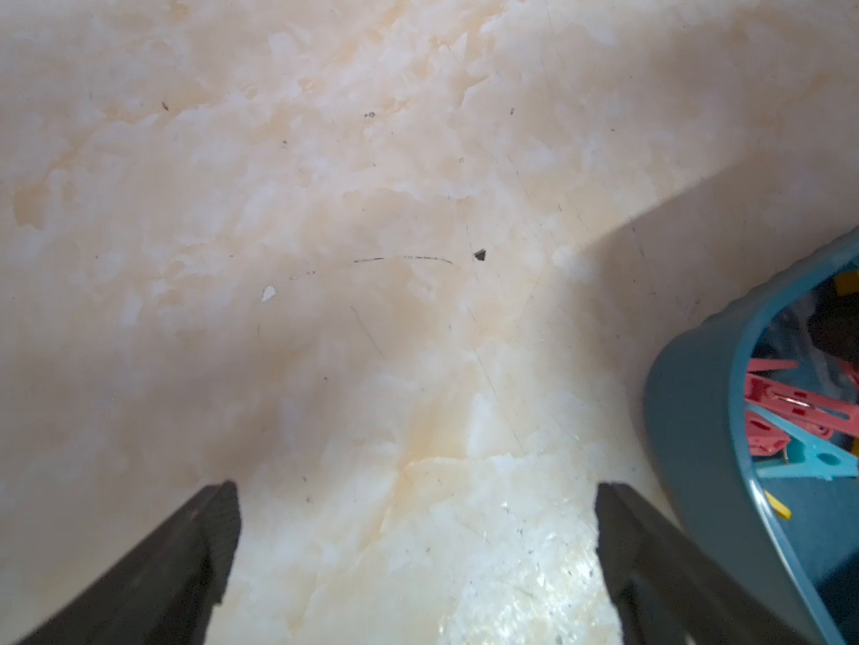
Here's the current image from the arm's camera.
What's the forward offset of the red clothespin at pixel x=788, y=401 from the fingertips along the tool axis in mm? 81mm
Quick one: lateral offset from the jaws to the red clothespin at pixel x=788, y=401 in mm? right: 176mm
